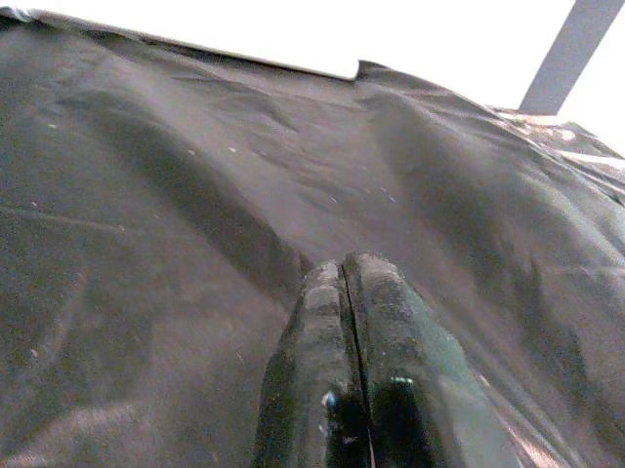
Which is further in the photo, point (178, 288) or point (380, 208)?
point (380, 208)

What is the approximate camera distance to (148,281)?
0.523ft

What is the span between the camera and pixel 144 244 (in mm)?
177

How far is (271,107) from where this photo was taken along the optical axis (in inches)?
14.61

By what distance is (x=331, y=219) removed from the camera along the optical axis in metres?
0.227

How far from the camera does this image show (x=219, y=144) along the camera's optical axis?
0.864 ft

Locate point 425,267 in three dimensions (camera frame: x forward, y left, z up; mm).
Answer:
(209, -59, -21)

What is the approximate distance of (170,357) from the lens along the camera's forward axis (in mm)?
138

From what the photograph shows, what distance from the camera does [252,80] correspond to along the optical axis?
42.9cm

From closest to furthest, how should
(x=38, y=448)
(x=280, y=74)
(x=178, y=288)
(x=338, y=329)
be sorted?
(x=338, y=329) → (x=38, y=448) → (x=178, y=288) → (x=280, y=74)

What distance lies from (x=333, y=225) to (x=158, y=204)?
0.304 feet

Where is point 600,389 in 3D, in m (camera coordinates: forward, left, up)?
(0.169, -0.122, -0.069)

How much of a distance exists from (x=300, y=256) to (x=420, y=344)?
133mm

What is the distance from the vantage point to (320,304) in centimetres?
7.3

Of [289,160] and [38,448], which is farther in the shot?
[289,160]

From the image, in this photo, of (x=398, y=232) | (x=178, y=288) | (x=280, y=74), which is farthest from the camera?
(x=280, y=74)

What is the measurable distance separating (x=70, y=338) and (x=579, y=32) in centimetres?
75.1

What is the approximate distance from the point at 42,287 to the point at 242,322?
0.245 feet

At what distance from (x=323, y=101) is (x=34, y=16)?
0.298m

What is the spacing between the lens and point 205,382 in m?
0.134

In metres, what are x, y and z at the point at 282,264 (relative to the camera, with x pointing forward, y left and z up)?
(0.185, 0.014, -0.017)

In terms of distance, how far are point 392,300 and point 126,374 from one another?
10.3 cm

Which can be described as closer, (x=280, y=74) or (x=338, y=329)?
(x=338, y=329)
